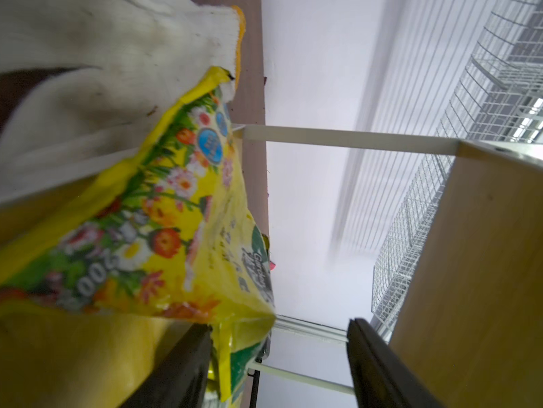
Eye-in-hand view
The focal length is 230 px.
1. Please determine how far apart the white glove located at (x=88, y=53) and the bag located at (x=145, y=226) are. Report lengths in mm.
My estimate is 70 mm.
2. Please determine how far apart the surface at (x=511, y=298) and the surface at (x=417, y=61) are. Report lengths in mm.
My estimate is 342 mm.
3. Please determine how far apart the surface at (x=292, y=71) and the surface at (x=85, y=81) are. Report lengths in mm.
My estimate is 331 mm.
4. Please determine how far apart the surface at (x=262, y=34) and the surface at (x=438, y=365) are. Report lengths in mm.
My estimate is 384 mm.
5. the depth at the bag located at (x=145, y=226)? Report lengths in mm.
It's about 67 mm away.
